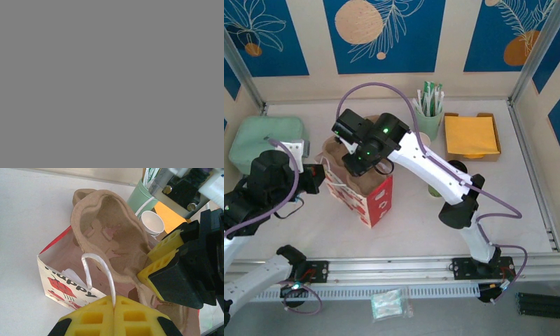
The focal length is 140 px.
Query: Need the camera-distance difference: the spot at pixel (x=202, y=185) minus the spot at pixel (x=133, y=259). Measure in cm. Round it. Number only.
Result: -9
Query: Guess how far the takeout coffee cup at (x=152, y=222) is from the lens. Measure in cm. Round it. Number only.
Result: 44
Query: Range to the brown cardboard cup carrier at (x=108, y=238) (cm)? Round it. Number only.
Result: 21
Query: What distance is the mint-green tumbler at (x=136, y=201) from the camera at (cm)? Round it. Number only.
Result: 52
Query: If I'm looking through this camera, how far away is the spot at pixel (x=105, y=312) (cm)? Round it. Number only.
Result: 7
